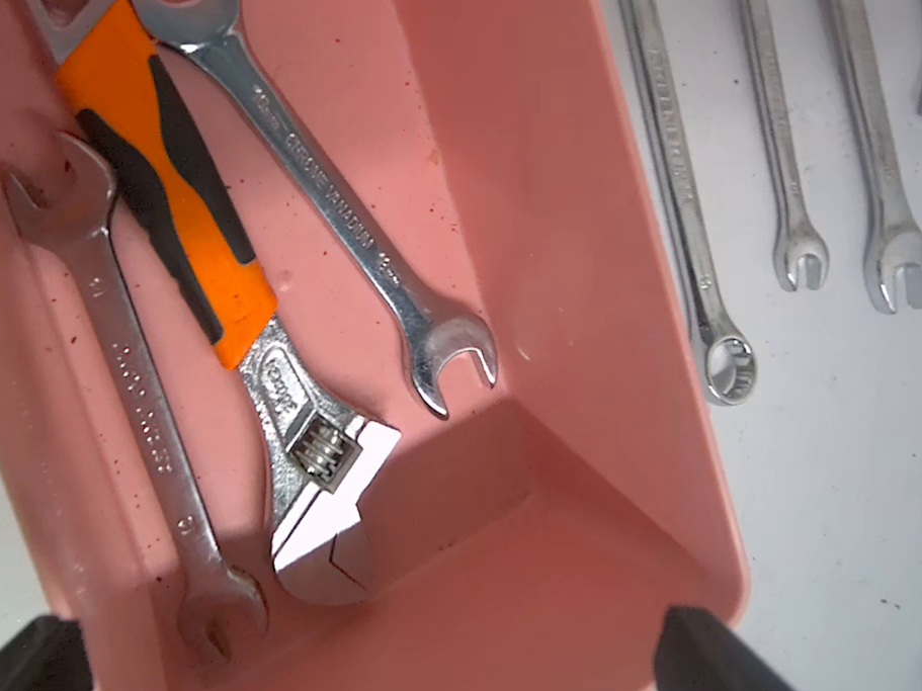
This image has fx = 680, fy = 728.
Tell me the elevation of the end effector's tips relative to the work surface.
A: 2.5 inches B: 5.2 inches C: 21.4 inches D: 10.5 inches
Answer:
B
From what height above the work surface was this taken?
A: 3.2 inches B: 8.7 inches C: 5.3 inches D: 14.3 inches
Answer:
B
